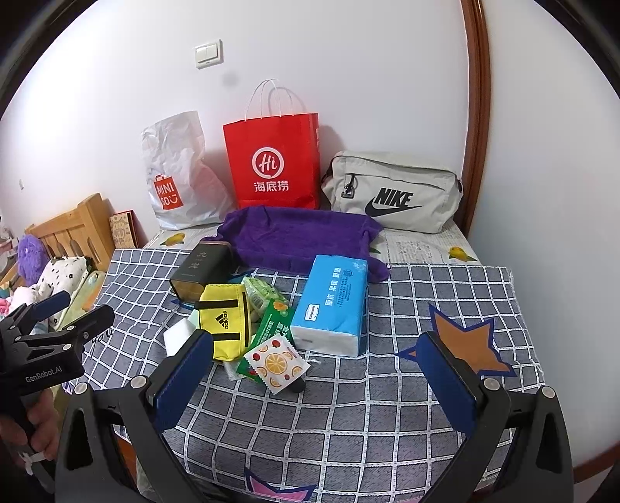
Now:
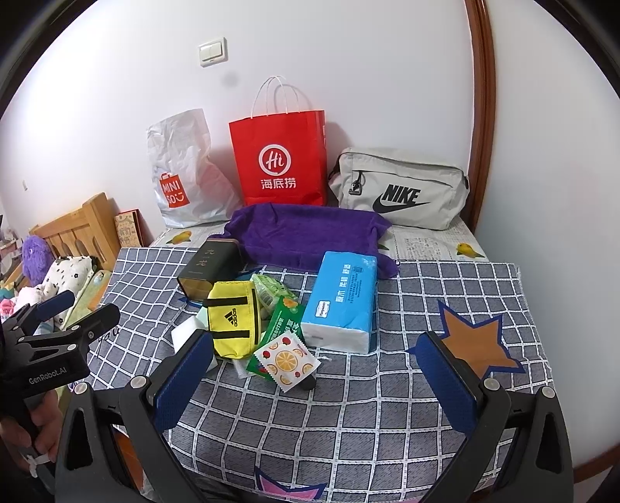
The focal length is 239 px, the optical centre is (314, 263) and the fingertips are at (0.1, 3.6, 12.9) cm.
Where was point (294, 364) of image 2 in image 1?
[283, 367]
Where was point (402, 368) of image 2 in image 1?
[392, 372]
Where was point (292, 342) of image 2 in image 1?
[282, 345]
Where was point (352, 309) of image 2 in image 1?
[341, 312]
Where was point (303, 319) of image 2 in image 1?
[292, 322]
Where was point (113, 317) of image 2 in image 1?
[108, 317]
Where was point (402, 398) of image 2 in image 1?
[391, 401]
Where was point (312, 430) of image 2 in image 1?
[301, 432]
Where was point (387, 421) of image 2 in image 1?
[376, 424]
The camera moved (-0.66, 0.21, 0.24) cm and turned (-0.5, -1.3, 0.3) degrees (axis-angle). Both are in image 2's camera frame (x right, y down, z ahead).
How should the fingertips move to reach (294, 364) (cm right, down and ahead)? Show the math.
Same point in image 1: (283, 367)
Lens distortion: small
Without the rotation = (283, 367) rotated by (0.5, 1.3, -0.3) degrees = (289, 364)
Disparity in x = 289 - 294 = -5 px, too small to triangulate
Depth ≈ 28.2 cm
Right of the camera ≈ -2.6 cm
Down from the camera ≈ 12.8 cm
Offset = (right, down, depth) - fingertips = (-2.6, 12.8, 28.2) - (0.1, 3.6, 12.9) = (-2.7, 9.2, 15.3) cm
Between the fingers? no
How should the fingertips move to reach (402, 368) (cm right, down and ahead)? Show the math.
Same point in image 1: (392, 372)
Lens distortion: too large to triangulate
Depth ≈ 27.3 cm
Right of the camera ≈ 11.4 cm
Down from the camera ≈ 13.7 cm
Offset = (right, down, depth) - fingertips = (11.4, 13.7, 27.3) - (0.1, 3.6, 12.9) = (11.3, 10.1, 14.4) cm
Between the fingers? no
